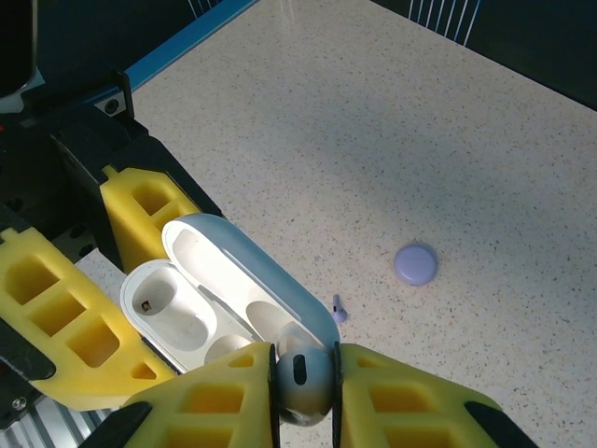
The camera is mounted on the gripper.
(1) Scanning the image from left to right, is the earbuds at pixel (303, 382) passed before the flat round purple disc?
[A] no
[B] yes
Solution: [B] yes
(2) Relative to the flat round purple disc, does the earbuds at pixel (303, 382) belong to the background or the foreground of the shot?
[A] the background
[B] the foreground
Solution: [B] the foreground
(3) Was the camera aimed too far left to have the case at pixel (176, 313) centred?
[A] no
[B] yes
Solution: [A] no
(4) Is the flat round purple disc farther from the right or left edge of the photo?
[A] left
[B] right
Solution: [A] left
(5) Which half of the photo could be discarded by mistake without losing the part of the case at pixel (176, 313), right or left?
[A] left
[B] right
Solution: [B] right
